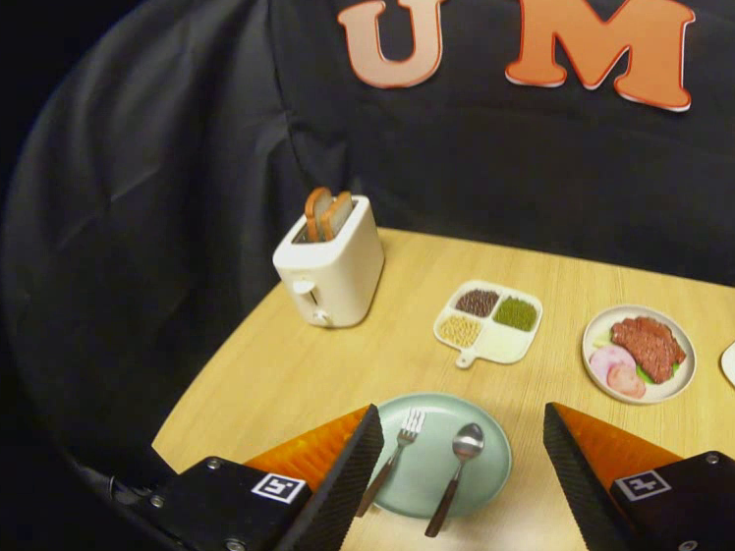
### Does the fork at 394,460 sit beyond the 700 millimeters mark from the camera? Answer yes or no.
no

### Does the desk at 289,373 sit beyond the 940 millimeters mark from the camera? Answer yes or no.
no

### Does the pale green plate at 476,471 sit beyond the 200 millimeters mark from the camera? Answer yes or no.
yes

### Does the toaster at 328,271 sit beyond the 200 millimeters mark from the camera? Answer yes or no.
yes

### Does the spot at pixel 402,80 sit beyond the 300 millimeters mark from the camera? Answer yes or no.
yes

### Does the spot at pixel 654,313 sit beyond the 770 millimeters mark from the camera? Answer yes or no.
no

